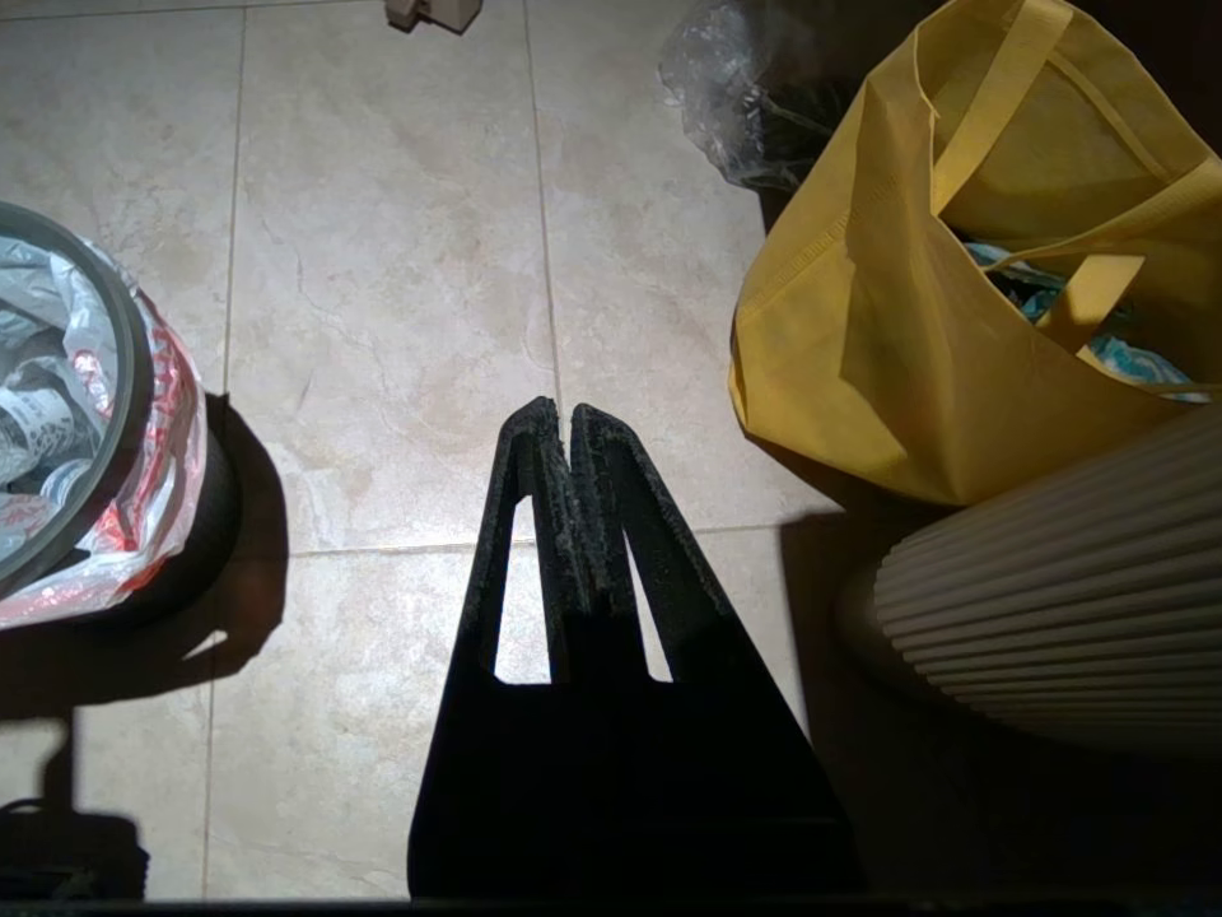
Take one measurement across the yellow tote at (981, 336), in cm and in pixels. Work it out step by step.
Physical size ≈ 28.7 cm
Edges: (856, 474), (1181, 118)
Size in pixels = √((1181 - 856)² + (474 - 118)²) = 482 px
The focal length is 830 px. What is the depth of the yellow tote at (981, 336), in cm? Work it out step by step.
Distance = focal length × physical size / size in pixels = 830 × 28.7 / 482 = 49.4 cm
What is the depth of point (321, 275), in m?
0.775
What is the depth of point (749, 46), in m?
0.760
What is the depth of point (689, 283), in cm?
77.3
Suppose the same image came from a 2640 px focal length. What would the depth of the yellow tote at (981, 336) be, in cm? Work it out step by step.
Distance = focal length × physical size / size in pixels = 2640 × 28.7 / 482 = 157.2 cm
